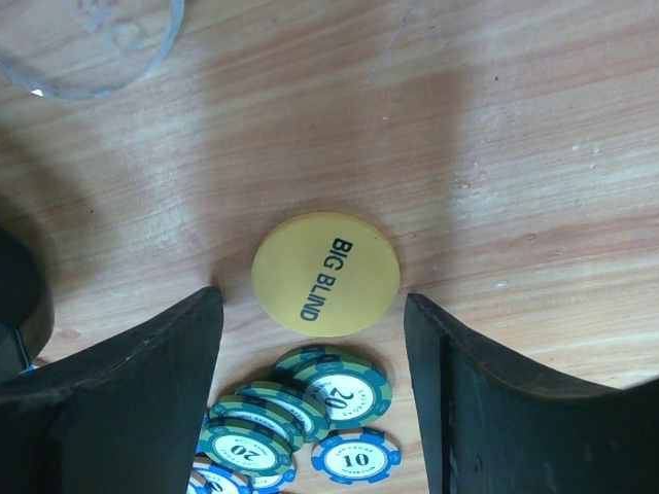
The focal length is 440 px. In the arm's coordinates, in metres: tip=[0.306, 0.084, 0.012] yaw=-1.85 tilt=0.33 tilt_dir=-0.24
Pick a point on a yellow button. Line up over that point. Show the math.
Yellow button: pixel (325, 268)
Spot straight below the gripper: (311, 297)
Error right in the picture ≈ 0.006 m
Error up in the picture ≈ 0.013 m
Picture right, in the arm's axes = (cos(yaw), sin(yaw)) = (cos(-1.85), sin(-1.85)) = (-0.276, -0.961)
Picture up, in the arm's axes = (-sin(yaw), cos(yaw)) = (0.961, -0.276)
Move = error right × picture right + error up × picture up = 0.006 × (-0.276, -0.961) + 0.013 × (0.961, -0.276) = (0.011, -0.009) m
Goal = tip + move = (0.306, 0.084) + (0.011, -0.009) = (0.317, 0.075) m
Length of the move = √(0.011² + (-0.009)²) = 0.014 m
Lined up before the move (within 0.02 m)? 0.014 < 0.02, so yes
